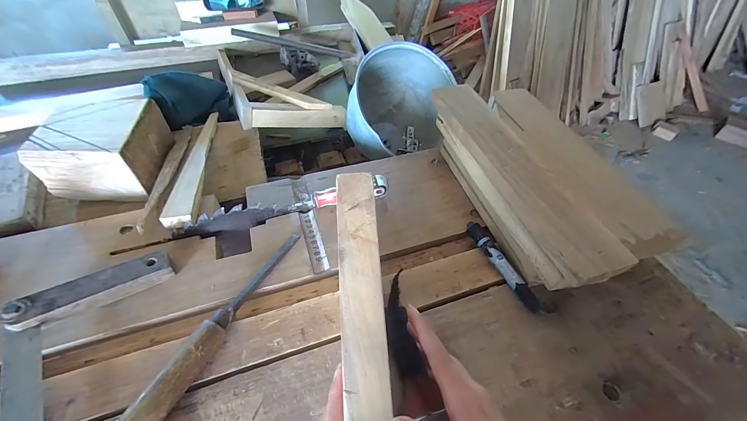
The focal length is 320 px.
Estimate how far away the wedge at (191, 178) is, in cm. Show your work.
Edge pixels: (217, 114), (164, 227)
Real size ≈ 21.5 cm
Size in the image = √((217 - 164)² + (227 - 114)²) = 125 px
Distance from the camera = focal length × real size / size in the image = 320 × 21.5 / 125 = 55.0 cm
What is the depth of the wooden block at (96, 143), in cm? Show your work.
Edge pixels: (18, 149), (170, 149)
Real size ≈ 24.6 cm
Size in the image = 170 - 18 = 152 px
Distance from the camera = focal length × real size / size in the image = 320 × 24.6 / 152 = 51.8 cm
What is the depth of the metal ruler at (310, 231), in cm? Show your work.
Edge pixels: (299, 178), (322, 272)
Real size ≈ 14.4 cm
Size in the image = √((322 - 299)² + (272 - 178)²) = 97 px
Distance from the camera = focal length × real size / size in the image = 320 × 14.4 / 97 = 47.5 cm
